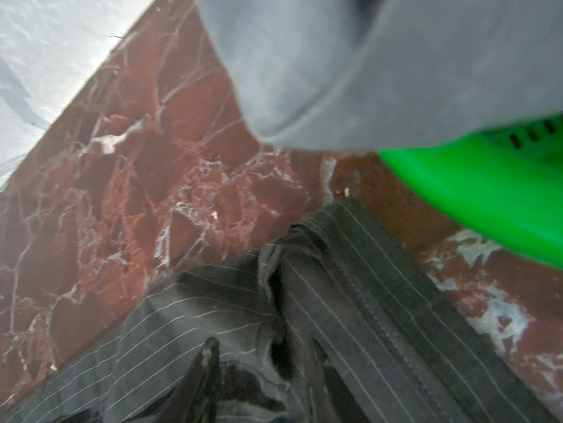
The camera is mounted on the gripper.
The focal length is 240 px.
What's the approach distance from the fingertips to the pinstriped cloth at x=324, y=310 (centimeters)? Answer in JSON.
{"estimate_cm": 3.3}
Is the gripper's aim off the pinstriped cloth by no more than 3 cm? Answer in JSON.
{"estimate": false}
